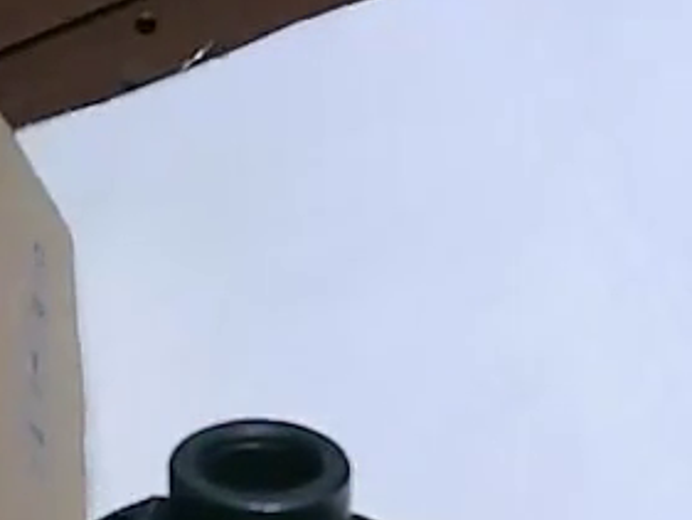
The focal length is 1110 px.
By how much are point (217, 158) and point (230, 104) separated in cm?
2.7

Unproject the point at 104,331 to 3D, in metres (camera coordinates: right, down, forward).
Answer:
(-0.069, 0.020, 0.314)

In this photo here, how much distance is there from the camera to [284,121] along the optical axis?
360mm

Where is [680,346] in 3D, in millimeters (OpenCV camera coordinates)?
(76, 20, 256)

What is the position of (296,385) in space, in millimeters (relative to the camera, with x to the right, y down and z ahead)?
(-12, 32, 279)

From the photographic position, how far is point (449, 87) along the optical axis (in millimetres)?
350

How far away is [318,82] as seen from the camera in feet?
1.21

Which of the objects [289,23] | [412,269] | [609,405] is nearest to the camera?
[609,405]

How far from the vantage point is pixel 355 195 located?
1.067 feet

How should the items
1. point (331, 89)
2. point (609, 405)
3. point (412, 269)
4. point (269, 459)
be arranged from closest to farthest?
point (269, 459) → point (609, 405) → point (412, 269) → point (331, 89)

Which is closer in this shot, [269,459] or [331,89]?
[269,459]

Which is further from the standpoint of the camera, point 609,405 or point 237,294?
point 237,294

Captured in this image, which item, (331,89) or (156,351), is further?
(331,89)

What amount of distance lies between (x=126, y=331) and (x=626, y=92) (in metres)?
0.16

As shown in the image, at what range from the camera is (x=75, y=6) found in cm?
114.6

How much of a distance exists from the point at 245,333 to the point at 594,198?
0.10 meters

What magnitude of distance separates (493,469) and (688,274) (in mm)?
70

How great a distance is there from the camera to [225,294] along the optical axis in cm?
31.1

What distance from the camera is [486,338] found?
0.27 meters

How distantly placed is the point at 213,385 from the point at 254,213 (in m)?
0.07

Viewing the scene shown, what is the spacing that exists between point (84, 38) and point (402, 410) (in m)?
0.99

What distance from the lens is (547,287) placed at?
0.28 m

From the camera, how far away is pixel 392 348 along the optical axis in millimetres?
280
